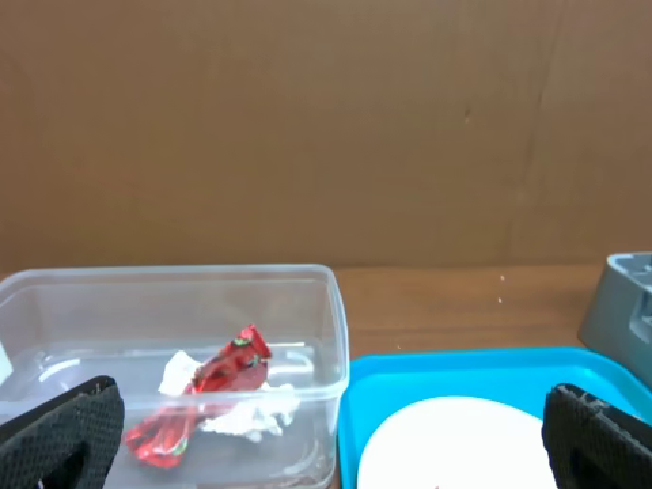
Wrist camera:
**Question:** What's the forward offset of the red wrapper located at 232,367 from the fingertips along the tool axis?
Options: 60.4cm | 100.4cm | 36.4cm | 21.9cm
**Answer:** 21.9cm

**Question:** what sideways move puts the gripper in line with the red wrapper located at 232,367?
Options: left by 8.7cm | right by 8.7cm
**Answer:** left by 8.7cm

